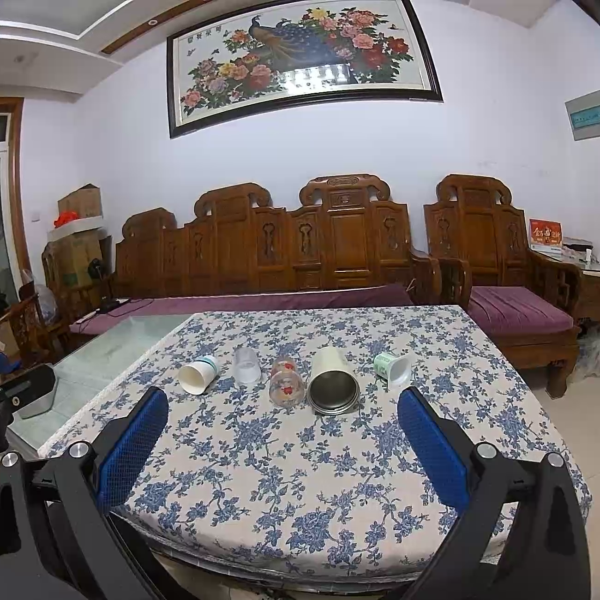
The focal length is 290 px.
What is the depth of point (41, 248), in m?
1.732
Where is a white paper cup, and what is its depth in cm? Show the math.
Position in the image: (195, 375)
Edge pixels: (193, 362), (206, 388)
Size in pixels = sqrt((206 - 193)^2 + (388 - 362)^2) = 29 px
True size ≈ 6.1 cm
Distance from the camera = focal length * true size / size in pixels = 290 * 6.1 / 29 = 61.0 cm
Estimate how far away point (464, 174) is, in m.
1.289
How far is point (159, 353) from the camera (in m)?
0.788
